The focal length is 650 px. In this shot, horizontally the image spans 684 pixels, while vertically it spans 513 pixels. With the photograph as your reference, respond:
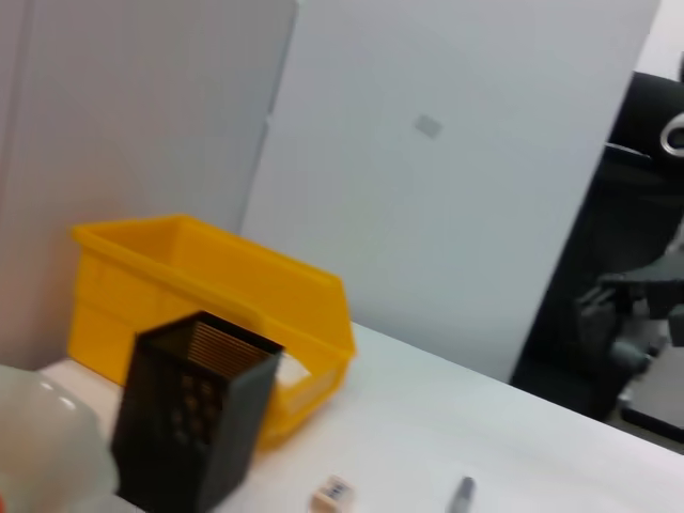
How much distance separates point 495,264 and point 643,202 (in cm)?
103.5

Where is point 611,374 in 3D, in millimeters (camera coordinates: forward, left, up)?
(1313, -556, -232)

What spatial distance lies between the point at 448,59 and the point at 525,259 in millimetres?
261

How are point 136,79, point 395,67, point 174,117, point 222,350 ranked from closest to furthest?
point 222,350 < point 136,79 < point 174,117 < point 395,67

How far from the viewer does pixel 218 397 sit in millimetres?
378

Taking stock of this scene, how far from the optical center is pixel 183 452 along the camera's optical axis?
393 millimetres

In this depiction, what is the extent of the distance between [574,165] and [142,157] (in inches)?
19.32

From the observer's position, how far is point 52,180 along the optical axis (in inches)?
20.39

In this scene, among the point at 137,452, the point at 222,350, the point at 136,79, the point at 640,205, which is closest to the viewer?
the point at 137,452

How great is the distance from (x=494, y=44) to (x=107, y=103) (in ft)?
1.480

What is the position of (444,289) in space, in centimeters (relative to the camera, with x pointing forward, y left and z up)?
(84.1, -14.3, -3.9)

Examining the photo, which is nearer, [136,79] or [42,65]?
[42,65]

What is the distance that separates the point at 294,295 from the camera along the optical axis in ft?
1.941

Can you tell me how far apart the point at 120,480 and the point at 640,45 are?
68.9cm

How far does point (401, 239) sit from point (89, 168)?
16.33 inches

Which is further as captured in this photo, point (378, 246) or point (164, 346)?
point (378, 246)

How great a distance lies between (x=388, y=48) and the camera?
792 millimetres

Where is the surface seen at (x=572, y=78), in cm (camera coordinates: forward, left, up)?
(75.5, -27.4, 20.8)

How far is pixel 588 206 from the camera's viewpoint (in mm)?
1705

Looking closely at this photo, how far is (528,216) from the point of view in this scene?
799 millimetres

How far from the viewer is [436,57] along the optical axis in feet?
2.566

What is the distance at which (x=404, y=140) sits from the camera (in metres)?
0.813

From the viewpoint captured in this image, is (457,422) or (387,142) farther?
(387,142)
